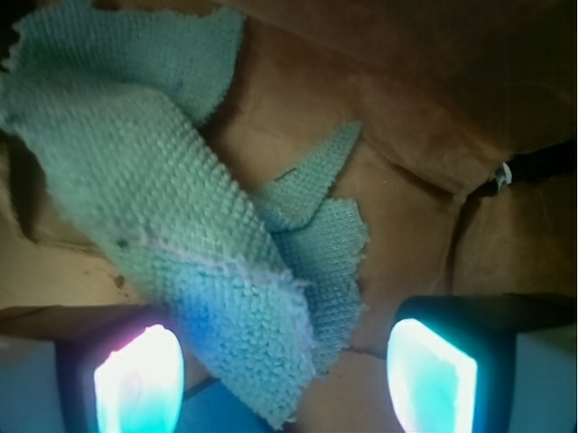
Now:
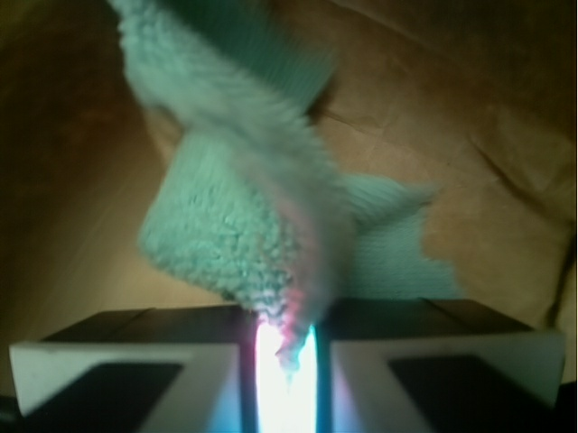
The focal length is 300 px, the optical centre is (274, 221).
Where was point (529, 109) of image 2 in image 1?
[390, 76]
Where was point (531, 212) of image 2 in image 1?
[411, 185]
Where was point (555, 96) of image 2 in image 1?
[414, 59]
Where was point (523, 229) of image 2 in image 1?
[403, 204]
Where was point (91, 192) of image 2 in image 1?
out of view
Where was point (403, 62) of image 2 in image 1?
[248, 39]
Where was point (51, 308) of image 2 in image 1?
out of view
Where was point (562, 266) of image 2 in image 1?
[447, 238]
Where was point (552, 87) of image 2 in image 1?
[407, 48]
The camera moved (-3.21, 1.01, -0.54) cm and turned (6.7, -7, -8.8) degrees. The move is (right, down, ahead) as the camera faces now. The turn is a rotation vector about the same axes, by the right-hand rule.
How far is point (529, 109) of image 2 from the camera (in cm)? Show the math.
In image 1: (390, 76)
Lens distortion: too large to triangulate
Depth ≈ 8.5 cm
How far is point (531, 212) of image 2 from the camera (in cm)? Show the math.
In image 1: (411, 185)
Lens distortion: too large to triangulate
Depth ≈ 9.7 cm
